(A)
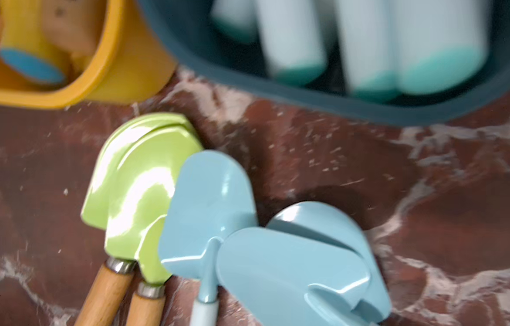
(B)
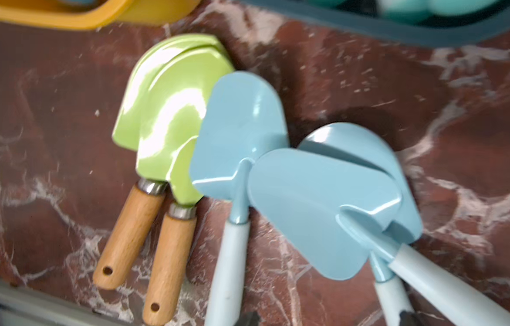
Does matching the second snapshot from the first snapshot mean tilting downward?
yes
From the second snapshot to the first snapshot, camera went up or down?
up
